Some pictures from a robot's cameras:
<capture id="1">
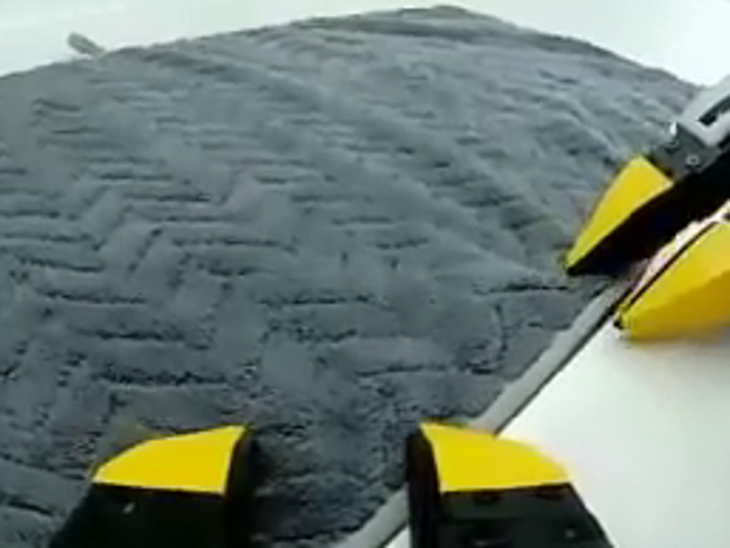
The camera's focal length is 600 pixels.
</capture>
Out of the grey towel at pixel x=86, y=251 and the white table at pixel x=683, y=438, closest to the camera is the white table.
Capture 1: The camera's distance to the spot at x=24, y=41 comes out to 37.8 centimetres.
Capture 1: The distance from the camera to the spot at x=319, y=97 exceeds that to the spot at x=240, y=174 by 7.9 centimetres.
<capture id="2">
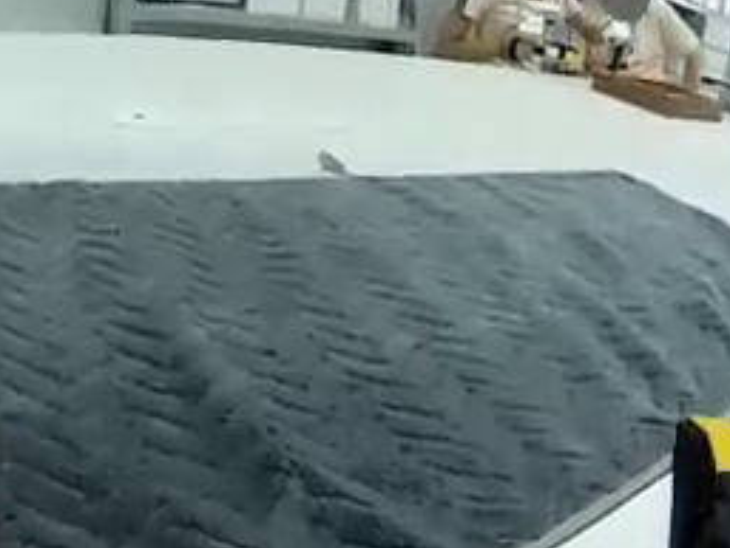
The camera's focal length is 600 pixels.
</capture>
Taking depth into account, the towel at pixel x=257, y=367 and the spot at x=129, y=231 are 14.0 centimetres apart.
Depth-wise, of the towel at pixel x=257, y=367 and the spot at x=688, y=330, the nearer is the towel at pixel x=257, y=367.
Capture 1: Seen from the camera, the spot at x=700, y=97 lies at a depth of 20.6 centimetres.
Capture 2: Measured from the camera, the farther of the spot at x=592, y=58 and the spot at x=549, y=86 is the spot at x=592, y=58.
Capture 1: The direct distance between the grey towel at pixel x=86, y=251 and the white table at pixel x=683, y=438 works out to 18.5 centimetres.
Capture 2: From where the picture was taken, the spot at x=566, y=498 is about 21.0 centimetres away.
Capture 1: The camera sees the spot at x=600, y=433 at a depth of 14.3 centimetres.
